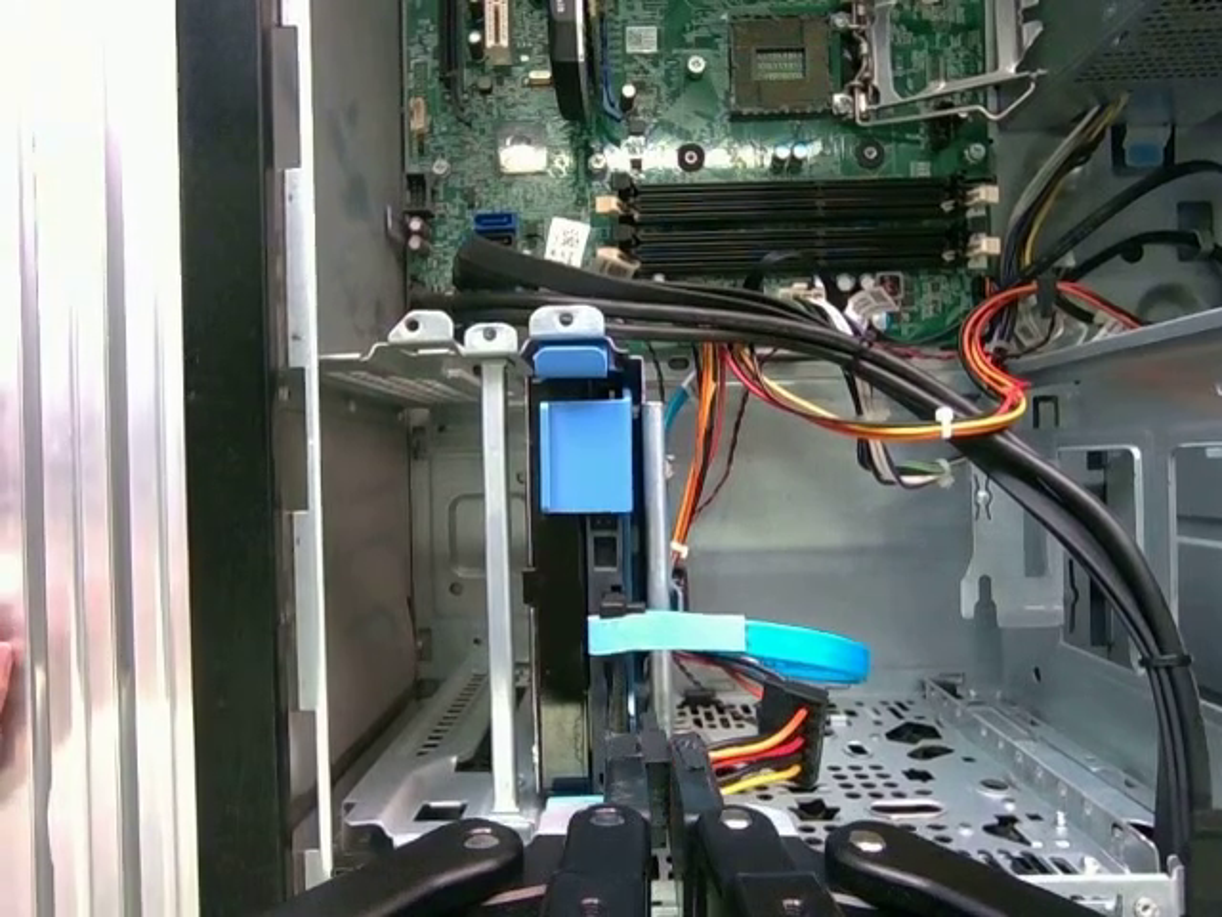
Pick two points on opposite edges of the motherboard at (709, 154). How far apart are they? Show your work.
True span ≈ 23.7 cm
Edges: (406, 124), (978, 182)
Span in the image = √((978 - 406)² + (182 - 124)²) = 575 px
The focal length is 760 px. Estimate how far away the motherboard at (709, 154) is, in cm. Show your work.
Distance = focal length × true span / span in the image = 760 × 23.7 / 575 = 31.3 cm
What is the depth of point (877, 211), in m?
0.309
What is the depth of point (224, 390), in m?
0.161
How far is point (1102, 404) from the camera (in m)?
0.247
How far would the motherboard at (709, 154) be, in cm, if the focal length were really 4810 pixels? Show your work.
Distance = focal length × true span / span in the image = 4810 × 23.7 / 575 = 198.3 cm
